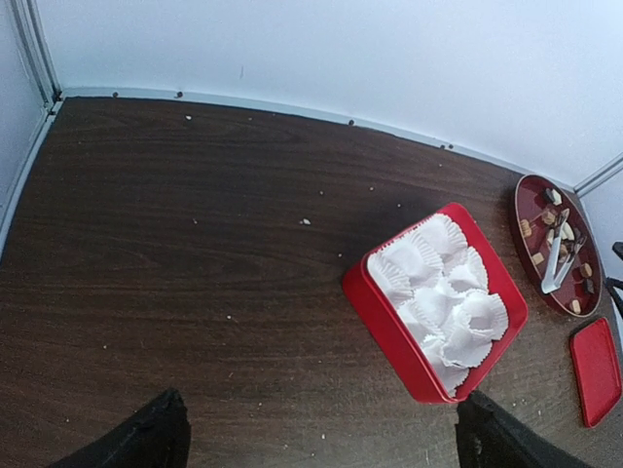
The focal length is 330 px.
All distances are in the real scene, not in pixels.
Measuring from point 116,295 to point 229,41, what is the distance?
0.336 metres

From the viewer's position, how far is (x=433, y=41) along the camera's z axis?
37.6 centimetres

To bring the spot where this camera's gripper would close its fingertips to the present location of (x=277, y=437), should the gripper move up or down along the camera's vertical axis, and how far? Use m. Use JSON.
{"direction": "down", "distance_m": 0.131}

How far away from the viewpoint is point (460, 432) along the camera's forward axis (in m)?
0.088

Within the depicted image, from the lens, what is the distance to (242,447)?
26.2cm

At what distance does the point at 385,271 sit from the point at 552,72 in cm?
44.6

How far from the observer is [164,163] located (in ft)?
1.167

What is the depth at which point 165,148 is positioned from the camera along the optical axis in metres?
0.364

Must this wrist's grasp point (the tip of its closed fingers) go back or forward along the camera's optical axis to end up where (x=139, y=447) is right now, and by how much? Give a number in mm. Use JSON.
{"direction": "back", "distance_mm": 29}

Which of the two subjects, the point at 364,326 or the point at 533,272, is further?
the point at 533,272

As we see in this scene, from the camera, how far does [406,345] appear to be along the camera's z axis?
11.97 inches

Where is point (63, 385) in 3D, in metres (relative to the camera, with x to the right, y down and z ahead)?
(-0.244, 0.135, 0.227)

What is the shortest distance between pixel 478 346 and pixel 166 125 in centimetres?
48.2

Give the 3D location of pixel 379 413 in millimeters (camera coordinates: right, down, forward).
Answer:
(63, 180, 314)

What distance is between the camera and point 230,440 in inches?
10.28

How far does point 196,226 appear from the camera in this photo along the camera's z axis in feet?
1.107

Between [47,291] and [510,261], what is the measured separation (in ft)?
2.062

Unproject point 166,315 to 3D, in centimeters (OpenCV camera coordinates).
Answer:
(-14.9, 6.9, 29.1)

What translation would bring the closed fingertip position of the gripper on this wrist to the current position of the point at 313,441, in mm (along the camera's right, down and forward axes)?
(-7, 140, 190)

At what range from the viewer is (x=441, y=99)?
47.4cm

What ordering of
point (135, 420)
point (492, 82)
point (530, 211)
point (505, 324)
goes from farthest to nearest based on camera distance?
1. point (530, 211)
2. point (492, 82)
3. point (505, 324)
4. point (135, 420)

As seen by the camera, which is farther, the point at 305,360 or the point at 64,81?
the point at 64,81

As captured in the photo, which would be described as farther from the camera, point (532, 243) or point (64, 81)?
point (532, 243)

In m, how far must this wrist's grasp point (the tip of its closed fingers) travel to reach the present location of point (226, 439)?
0.229

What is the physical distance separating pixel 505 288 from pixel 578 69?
405 millimetres

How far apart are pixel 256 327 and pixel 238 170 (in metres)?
0.188

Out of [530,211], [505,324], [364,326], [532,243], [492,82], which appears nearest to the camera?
[364,326]
